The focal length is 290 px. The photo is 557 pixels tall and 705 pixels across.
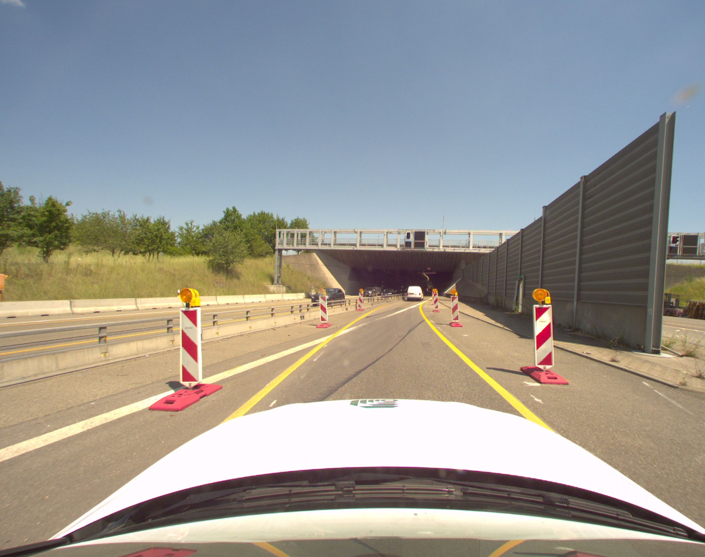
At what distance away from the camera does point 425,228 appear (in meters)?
36.8

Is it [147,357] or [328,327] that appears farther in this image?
[328,327]

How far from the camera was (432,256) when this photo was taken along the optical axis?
5621 cm

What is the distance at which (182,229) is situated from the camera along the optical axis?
142ft

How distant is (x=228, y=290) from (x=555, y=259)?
29.7 metres

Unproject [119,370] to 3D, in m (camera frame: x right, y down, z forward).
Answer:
(-4.45, 1.75, 5.89)

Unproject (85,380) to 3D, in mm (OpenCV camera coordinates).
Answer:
(-4645, 1762, 5395)

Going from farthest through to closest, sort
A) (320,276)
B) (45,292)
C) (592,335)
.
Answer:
(320,276), (45,292), (592,335)

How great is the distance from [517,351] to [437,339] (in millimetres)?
2325

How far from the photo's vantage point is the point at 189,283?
3065cm

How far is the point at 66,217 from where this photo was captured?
24.1m

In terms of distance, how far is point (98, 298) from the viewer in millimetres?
21485

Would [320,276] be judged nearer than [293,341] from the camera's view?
No

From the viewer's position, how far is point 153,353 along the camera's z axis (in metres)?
7.24

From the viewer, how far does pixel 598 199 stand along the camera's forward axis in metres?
9.65

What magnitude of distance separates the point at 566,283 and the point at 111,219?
37.2 meters

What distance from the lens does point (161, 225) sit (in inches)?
1402

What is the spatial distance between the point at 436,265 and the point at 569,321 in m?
47.8

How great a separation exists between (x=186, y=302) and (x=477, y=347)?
2421cm

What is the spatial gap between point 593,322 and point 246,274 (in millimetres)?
38394

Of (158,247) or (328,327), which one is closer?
(328,327)

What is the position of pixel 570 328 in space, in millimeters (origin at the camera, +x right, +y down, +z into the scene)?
(8364, 1898, 10751)

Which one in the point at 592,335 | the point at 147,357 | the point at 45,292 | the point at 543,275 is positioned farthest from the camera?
the point at 45,292
